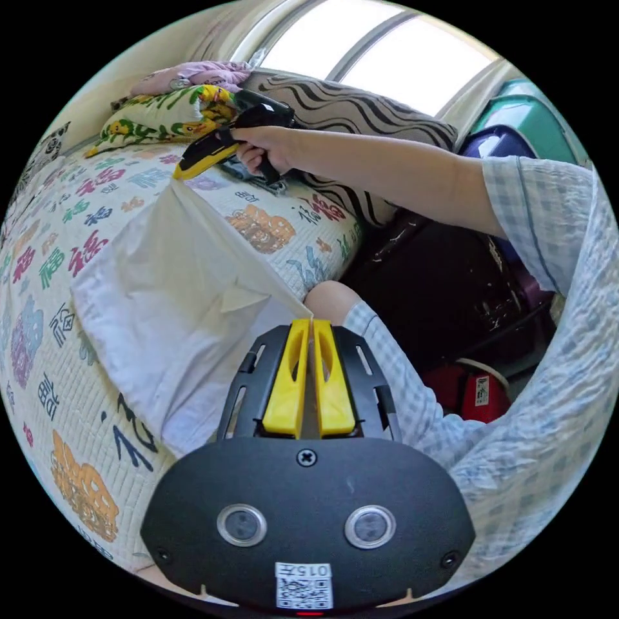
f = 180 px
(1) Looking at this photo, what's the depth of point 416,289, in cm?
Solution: 63.0 cm
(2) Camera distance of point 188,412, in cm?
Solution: 21.3 cm
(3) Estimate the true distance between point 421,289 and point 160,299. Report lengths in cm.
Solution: 78.7 cm
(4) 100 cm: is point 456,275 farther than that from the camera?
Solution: no
